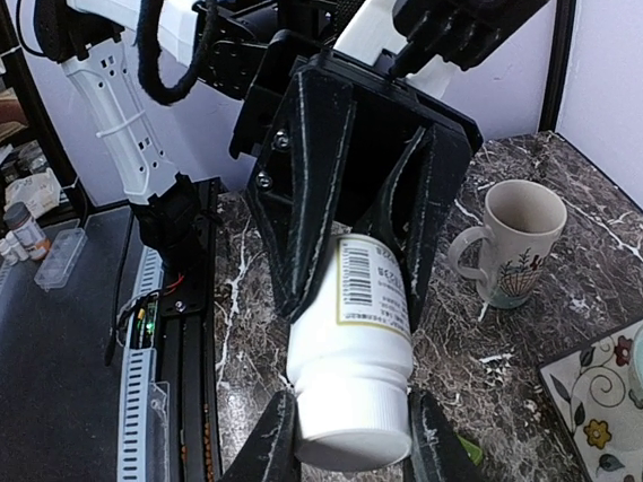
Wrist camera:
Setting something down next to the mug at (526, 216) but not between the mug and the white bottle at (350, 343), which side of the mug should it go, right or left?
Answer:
right
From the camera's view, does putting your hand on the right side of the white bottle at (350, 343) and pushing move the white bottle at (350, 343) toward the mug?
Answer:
no
